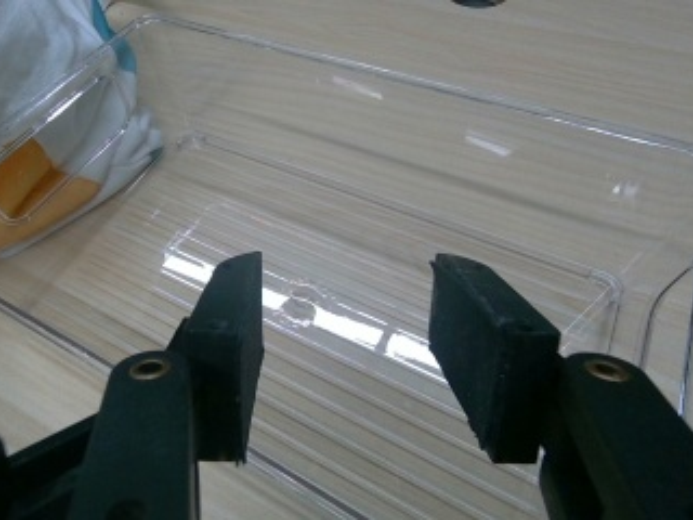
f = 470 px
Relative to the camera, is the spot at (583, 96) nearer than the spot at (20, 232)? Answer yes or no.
no
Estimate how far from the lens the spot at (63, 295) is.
22.7 cm
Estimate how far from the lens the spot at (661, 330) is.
21.5 cm
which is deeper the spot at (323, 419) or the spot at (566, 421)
the spot at (323, 419)
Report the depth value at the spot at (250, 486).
18.0 cm
